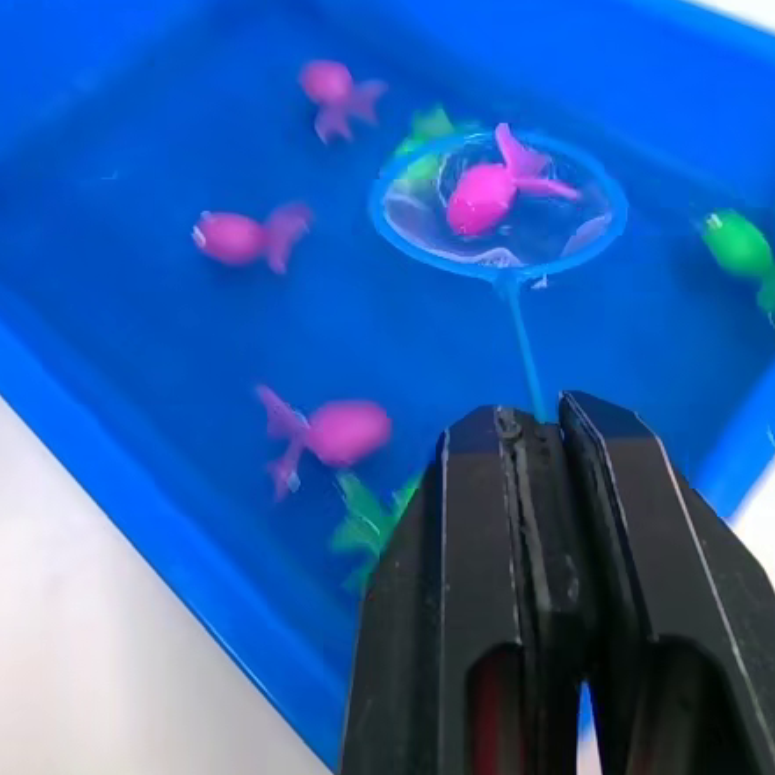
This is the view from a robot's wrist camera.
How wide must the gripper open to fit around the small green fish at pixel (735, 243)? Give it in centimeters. About 1.5cm across.
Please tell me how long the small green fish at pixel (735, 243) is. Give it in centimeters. Best guess, 2.5cm.
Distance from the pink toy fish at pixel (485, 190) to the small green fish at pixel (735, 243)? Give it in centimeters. My estimate is 7.7cm.
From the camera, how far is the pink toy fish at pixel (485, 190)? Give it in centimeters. Close to 20.5cm.
